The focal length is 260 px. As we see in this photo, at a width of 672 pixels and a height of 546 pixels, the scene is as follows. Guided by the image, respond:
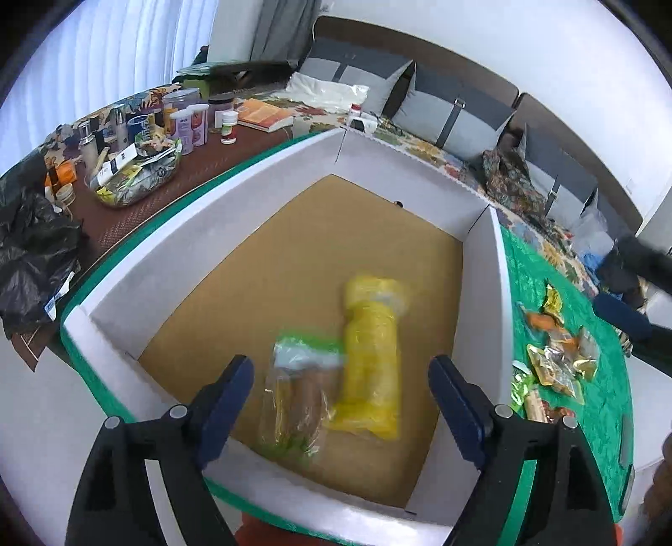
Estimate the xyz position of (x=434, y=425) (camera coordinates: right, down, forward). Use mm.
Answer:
(100, 143, 231)

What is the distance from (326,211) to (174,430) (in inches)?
14.45

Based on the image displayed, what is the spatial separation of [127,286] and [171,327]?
0.08m

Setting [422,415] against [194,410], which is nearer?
[194,410]

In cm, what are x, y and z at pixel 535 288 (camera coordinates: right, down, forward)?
(44.0, -0.1, 45.9)

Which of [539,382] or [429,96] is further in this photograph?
[429,96]

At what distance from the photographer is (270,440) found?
0.19m

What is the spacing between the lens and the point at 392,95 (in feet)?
3.54

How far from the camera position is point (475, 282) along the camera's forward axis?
0.32 meters

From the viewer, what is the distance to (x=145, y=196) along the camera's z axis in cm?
39.9

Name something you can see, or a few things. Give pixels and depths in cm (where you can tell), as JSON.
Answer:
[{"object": "green-topped clear pouch", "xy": [300, 390]}, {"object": "long yellow pouch", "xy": [373, 357], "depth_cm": 22.5}, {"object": "white-walled box", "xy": [235, 209], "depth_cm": 24.8}]

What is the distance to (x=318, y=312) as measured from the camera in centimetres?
27.7

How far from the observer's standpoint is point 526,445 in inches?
2.01

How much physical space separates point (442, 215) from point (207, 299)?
1.326ft

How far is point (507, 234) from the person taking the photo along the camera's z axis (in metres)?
0.56

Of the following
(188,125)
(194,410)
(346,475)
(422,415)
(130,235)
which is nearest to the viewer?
(194,410)

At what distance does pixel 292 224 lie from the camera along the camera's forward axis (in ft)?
1.14

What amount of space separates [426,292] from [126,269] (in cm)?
33.8
